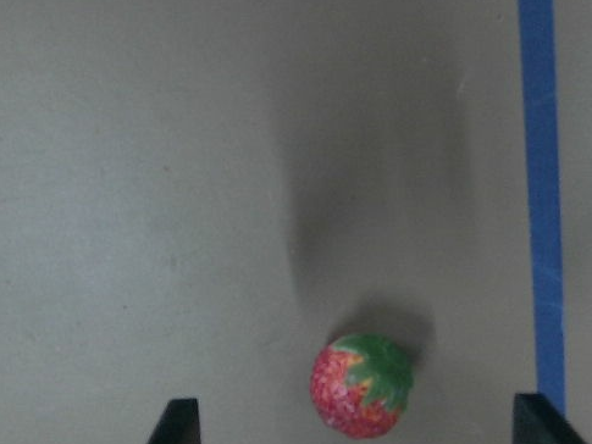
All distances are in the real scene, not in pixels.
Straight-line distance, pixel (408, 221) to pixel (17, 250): 0.125 m.
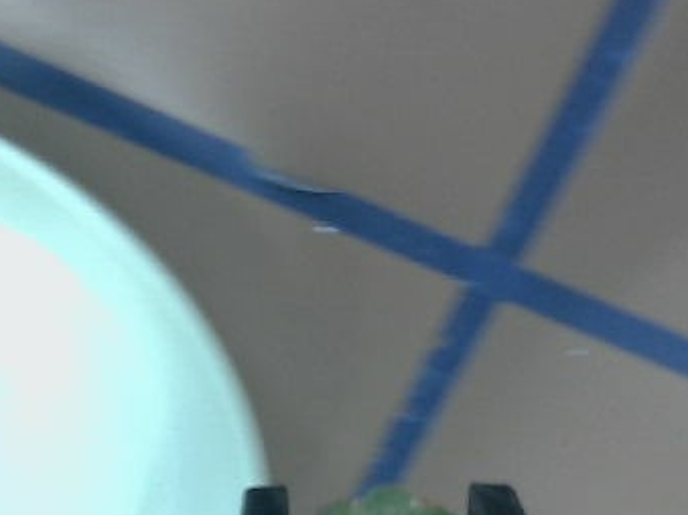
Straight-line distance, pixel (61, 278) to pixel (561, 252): 0.116 m.
